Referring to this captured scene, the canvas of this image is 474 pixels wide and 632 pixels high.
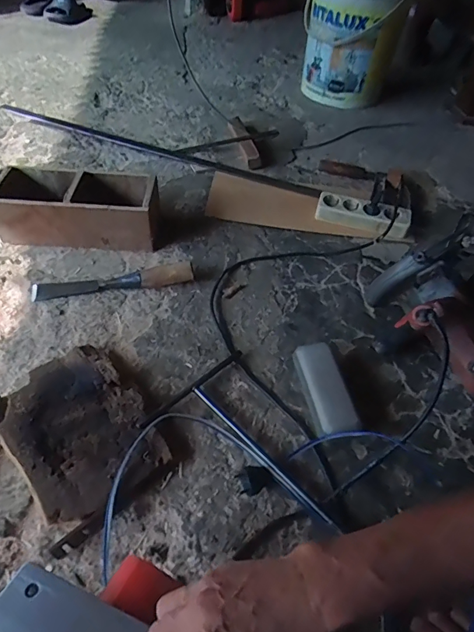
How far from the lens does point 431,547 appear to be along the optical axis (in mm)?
324

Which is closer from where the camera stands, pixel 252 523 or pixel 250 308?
pixel 252 523

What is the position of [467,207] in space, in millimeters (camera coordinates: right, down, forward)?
(570, -268, 1087)

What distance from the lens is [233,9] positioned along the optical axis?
6.040 feet

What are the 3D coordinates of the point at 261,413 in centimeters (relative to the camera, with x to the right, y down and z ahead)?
(3.6, 14.3, 65.3)

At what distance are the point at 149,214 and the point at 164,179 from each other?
26.9 cm

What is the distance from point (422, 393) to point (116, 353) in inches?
19.13

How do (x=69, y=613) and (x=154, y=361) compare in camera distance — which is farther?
(x=154, y=361)

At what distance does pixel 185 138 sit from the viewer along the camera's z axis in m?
1.18

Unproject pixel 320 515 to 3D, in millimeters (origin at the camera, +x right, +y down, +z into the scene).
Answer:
(102, 243, 549)

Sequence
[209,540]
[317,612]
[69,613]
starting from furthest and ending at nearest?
[209,540]
[69,613]
[317,612]

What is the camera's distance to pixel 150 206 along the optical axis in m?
0.81

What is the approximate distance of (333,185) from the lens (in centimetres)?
106.2

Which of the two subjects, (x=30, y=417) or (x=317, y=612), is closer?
(x=317, y=612)

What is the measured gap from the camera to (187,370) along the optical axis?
694mm

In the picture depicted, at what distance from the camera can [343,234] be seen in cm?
97.0

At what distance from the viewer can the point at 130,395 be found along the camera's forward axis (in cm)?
62.5

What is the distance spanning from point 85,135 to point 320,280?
2.466 feet

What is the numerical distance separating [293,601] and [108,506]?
30.0 cm

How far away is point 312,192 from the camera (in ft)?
3.31

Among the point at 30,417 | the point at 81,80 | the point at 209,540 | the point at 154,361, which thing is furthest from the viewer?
the point at 81,80

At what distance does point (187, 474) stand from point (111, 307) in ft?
1.07

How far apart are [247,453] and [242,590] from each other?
29.0 cm
